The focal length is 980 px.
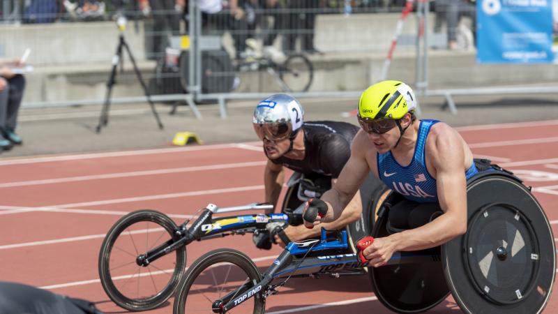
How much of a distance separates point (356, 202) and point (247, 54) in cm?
1052

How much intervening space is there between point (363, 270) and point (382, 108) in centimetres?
118

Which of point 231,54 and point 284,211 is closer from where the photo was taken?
point 284,211

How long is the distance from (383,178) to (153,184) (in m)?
5.89

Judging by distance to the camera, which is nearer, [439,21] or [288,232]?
[288,232]

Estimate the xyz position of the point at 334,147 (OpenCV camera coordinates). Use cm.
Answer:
(39, -7, 683)

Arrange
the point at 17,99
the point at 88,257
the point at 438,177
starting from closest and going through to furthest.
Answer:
the point at 438,177, the point at 88,257, the point at 17,99

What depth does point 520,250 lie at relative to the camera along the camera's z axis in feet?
19.1

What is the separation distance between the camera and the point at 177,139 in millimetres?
14031

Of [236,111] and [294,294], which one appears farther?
[236,111]

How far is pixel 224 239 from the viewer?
8.59 metres

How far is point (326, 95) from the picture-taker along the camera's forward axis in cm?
1680

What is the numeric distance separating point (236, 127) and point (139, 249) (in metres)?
8.60

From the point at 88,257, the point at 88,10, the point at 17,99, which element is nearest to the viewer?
the point at 88,257

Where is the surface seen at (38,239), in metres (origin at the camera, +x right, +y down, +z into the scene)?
(-2.15, 0.74, 8.75)

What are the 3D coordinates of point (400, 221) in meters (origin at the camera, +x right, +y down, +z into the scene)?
(0.73, 0.39, 5.87)

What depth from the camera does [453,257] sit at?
18.1ft

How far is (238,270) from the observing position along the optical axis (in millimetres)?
5695

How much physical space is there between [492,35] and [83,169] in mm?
7816

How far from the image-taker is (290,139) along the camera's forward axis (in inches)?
270

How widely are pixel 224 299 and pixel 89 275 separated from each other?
96.0 inches

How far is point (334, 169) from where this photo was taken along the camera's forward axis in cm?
682

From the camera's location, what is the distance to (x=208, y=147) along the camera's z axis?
13.9m
